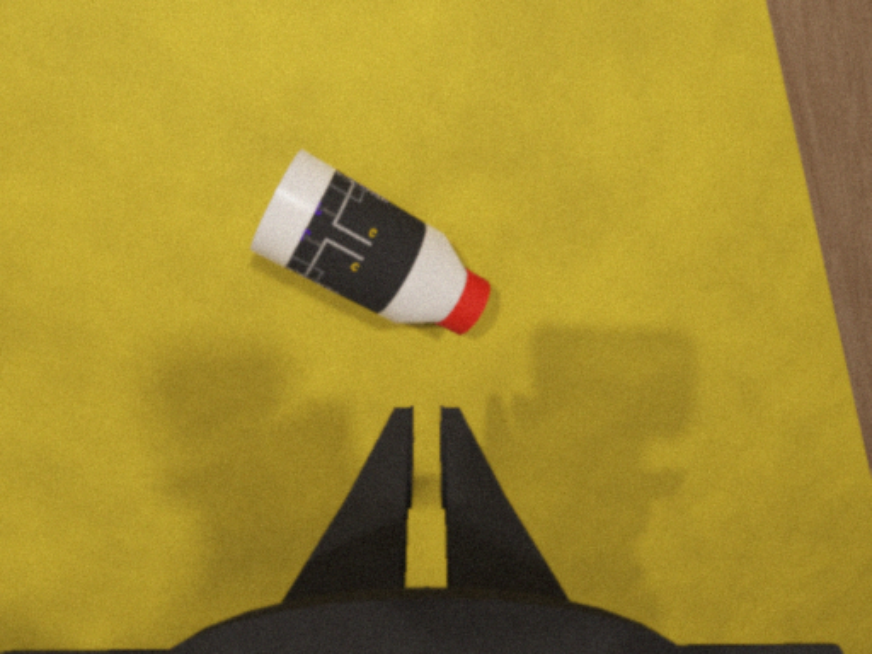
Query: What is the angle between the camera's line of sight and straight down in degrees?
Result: 24
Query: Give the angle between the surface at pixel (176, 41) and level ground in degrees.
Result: 0
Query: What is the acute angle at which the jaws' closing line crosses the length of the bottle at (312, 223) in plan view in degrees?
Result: 31
